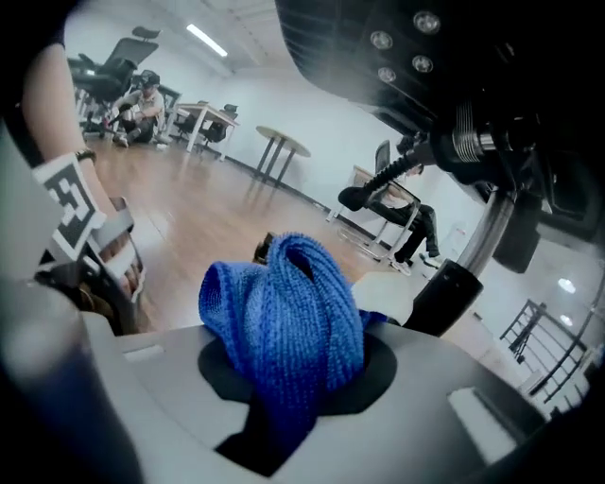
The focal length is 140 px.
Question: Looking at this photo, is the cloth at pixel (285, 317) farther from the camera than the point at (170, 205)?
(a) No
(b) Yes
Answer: a

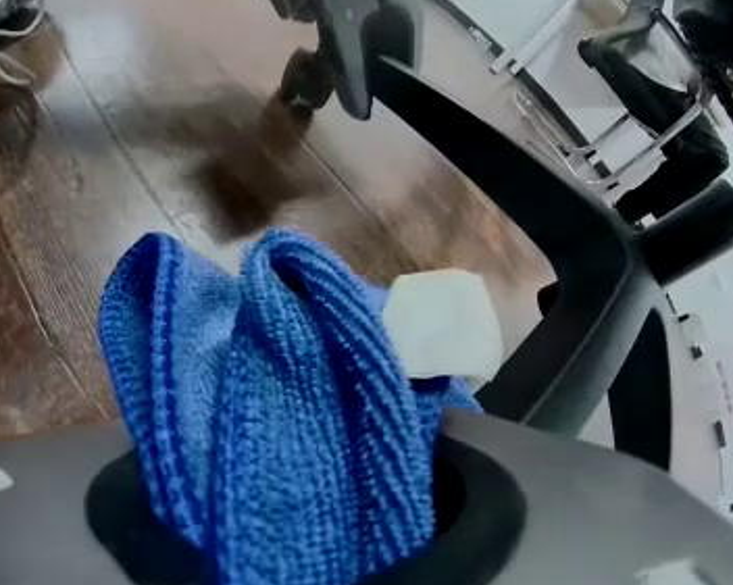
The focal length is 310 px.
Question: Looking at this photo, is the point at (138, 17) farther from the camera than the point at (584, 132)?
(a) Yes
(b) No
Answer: b

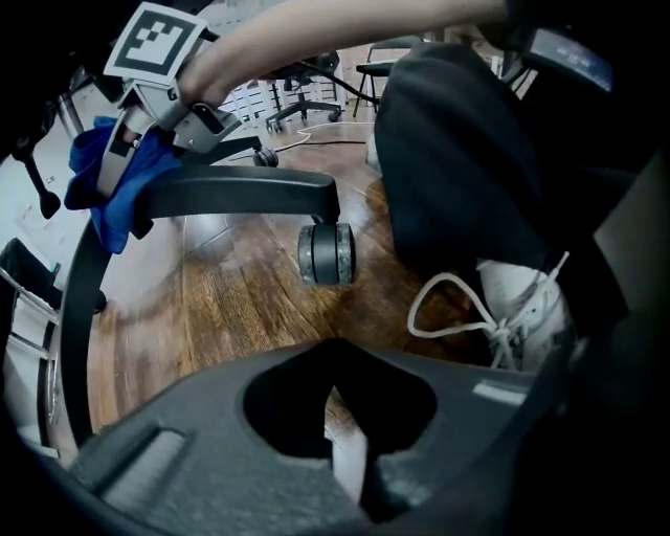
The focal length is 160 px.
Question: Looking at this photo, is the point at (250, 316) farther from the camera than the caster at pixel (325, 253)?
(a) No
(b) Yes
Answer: b

